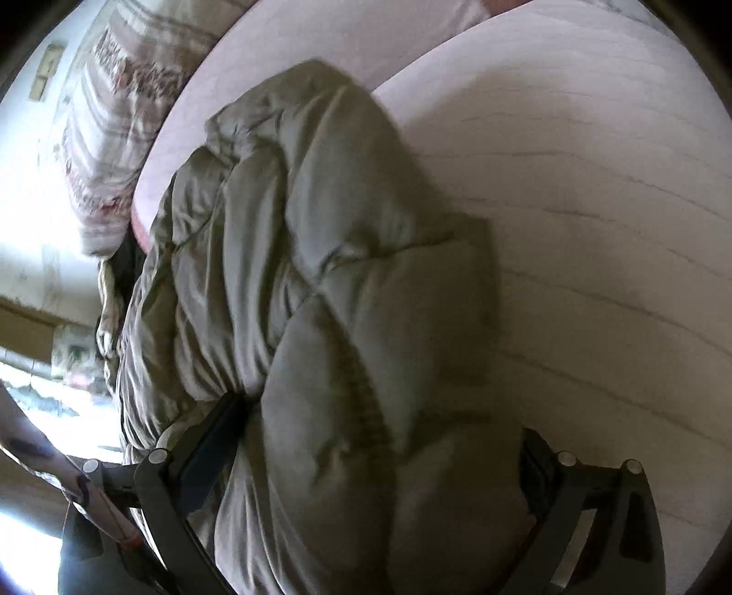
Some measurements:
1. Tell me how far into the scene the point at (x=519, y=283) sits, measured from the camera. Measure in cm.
10.6
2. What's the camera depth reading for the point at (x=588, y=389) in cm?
7.7
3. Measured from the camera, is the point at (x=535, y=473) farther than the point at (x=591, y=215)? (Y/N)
N
